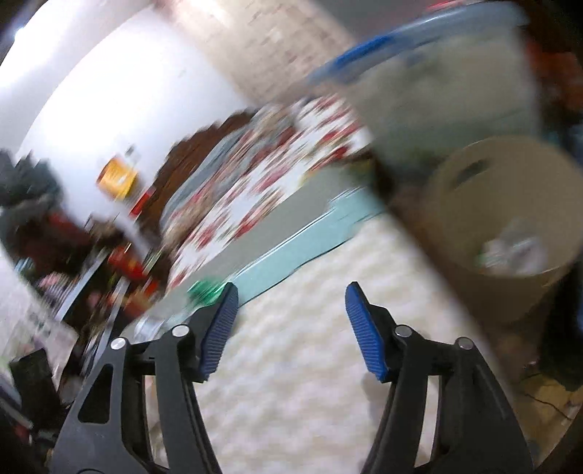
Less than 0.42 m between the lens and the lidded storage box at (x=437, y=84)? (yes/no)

yes

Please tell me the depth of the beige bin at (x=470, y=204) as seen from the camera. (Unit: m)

approx. 0.23 m

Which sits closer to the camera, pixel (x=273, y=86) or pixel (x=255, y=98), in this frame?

pixel (x=273, y=86)

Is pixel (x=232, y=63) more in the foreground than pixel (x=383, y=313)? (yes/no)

no

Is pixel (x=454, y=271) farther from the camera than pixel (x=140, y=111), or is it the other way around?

pixel (x=140, y=111)

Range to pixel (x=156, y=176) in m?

approx. 2.00 m

